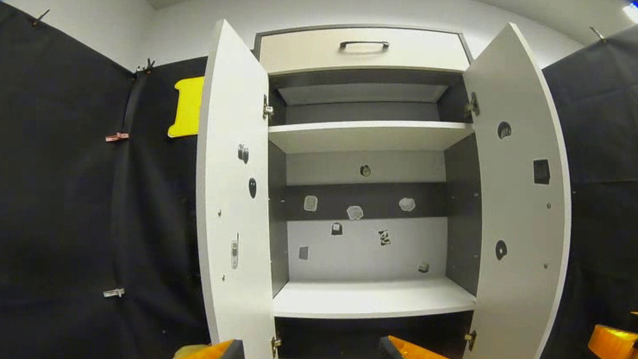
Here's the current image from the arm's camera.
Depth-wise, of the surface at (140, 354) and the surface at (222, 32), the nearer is the surface at (222, 32).
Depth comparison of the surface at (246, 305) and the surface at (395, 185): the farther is the surface at (395, 185).
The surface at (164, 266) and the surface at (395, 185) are 0.85 m apart.
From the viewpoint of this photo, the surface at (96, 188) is 0.81 m away.
